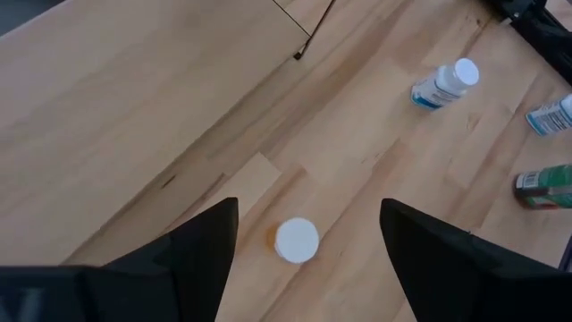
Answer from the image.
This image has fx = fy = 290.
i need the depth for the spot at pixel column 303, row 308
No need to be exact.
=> about 34 centimetres
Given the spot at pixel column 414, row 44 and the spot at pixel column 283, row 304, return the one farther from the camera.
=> the spot at pixel column 414, row 44
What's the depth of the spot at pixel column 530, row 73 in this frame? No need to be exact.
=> about 54 centimetres
